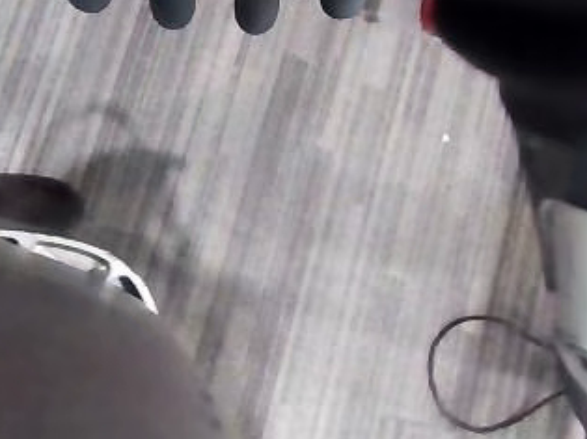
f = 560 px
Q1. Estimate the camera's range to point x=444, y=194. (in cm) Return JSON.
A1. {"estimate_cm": 72.8}

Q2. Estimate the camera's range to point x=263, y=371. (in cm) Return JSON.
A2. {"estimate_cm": 65.3}

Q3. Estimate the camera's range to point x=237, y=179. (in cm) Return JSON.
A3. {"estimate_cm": 63.1}

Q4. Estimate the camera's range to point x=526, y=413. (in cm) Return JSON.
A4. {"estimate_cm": 78.9}

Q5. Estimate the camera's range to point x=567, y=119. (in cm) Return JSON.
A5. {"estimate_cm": 7.3}

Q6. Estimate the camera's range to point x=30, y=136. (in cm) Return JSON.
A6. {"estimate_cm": 54.9}

